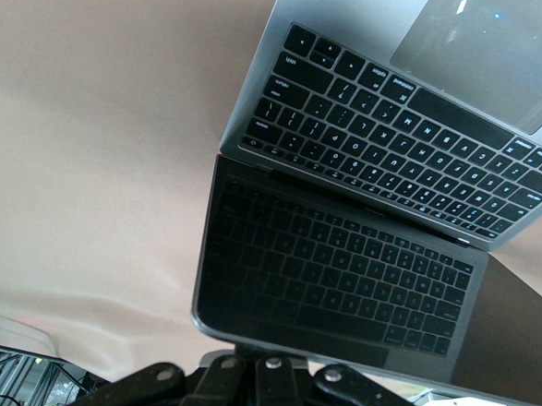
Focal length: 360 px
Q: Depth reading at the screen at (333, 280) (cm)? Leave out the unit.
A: 24.2
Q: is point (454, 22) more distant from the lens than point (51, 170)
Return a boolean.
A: False
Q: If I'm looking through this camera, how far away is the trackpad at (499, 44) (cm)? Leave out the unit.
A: 22.8
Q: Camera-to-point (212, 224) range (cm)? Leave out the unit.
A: 22.8
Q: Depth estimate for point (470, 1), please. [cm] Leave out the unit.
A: 21.2
